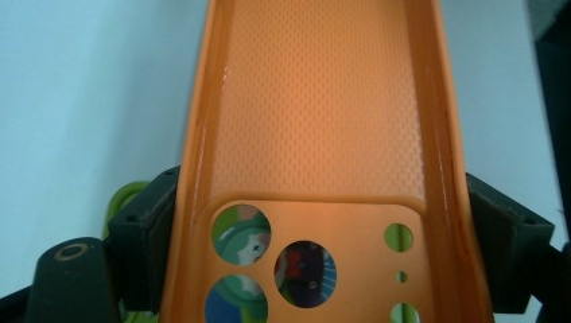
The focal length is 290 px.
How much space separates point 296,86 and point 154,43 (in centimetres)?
13.8

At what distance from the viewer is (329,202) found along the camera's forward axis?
3.22 inches

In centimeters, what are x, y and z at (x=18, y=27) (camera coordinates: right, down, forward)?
(-17.5, -8.8, 19.1)

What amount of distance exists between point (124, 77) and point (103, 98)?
19mm

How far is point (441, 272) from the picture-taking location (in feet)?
0.240

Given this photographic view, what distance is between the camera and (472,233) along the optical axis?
7.0 cm

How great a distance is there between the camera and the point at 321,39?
0.331ft

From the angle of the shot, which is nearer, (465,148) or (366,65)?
(366,65)

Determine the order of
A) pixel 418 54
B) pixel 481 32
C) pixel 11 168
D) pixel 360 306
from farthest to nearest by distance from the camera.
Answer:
pixel 481 32 > pixel 11 168 > pixel 418 54 > pixel 360 306

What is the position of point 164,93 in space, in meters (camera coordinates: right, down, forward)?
(-0.074, -0.042, 0.179)

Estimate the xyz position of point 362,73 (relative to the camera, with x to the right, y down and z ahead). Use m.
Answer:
(0.026, -0.029, 0.097)

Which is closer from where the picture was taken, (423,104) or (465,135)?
(423,104)

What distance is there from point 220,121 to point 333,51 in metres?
0.045

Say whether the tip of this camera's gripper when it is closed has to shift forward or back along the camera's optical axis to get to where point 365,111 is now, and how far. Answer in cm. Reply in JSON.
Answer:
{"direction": "back", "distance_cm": 2.2}

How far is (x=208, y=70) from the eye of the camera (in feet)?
0.297

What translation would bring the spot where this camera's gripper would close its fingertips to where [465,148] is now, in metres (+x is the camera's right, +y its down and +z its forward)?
(0.095, -0.015, 0.056)

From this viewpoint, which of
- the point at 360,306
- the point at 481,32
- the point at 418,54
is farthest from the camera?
the point at 481,32

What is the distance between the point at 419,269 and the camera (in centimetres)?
7.4

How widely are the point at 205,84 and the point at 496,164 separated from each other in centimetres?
16.7

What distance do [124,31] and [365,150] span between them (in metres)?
0.185

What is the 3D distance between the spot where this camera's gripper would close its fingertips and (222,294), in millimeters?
71

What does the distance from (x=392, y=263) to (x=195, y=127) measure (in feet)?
0.211

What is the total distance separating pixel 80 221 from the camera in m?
0.158

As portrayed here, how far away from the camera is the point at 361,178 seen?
3.30 inches

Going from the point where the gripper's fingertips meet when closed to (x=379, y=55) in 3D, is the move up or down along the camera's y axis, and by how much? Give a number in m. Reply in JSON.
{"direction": "up", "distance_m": 0.043}

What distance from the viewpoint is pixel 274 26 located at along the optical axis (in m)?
0.102

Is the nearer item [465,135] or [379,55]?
[379,55]
